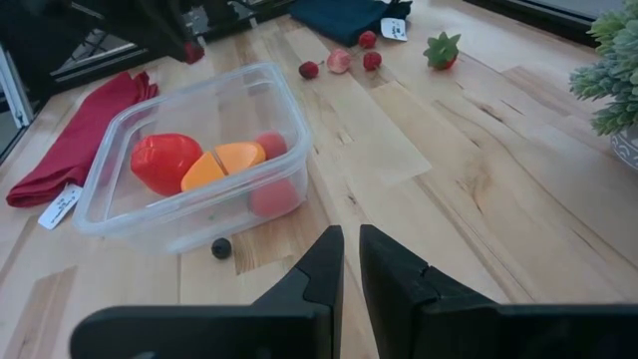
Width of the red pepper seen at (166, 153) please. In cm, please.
5.1cm
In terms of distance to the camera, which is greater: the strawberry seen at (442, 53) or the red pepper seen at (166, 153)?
The strawberry is the more distant one.
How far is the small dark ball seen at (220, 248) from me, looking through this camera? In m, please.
The depth is 0.248m.
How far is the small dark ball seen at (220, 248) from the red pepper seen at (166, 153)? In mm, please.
It's about 101mm.
